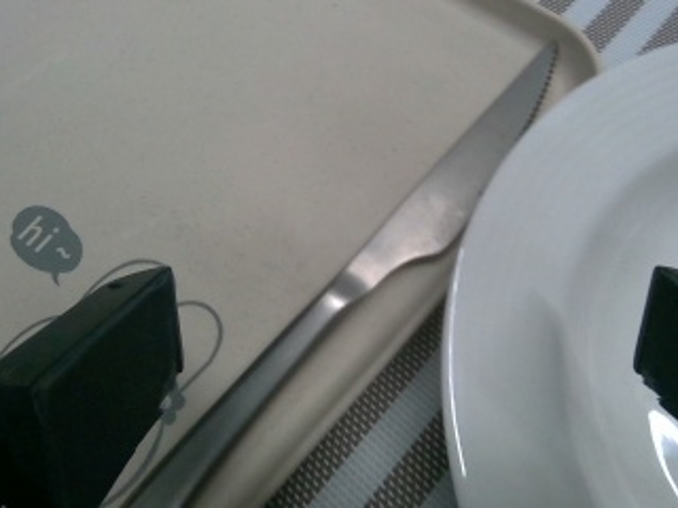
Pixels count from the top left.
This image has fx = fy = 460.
Q1. Rotate the picture 90 degrees anticlockwise: which edge, top or bottom, is the grey speech bubble now closer to?
A1. bottom

Q2. To blur out the grey speech bubble for privacy, which half of the image can stay sharp, left or right?
A2. right

